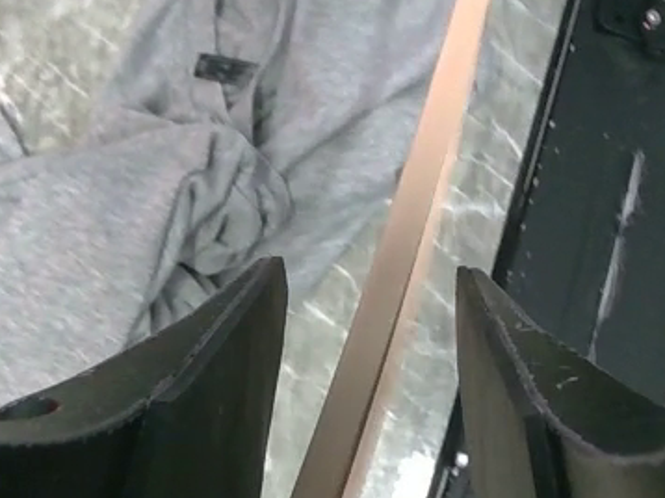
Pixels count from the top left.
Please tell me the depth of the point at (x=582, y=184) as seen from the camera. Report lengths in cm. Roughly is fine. Approximately 46cm
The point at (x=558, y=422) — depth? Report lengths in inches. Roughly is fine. Approximately 3in
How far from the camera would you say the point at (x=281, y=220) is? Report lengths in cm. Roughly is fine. Approximately 42cm
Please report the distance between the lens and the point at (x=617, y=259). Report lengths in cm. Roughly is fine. Approximately 45cm
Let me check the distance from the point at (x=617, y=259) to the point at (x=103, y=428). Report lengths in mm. Approximately 431mm
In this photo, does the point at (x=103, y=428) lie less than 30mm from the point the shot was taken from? Nope
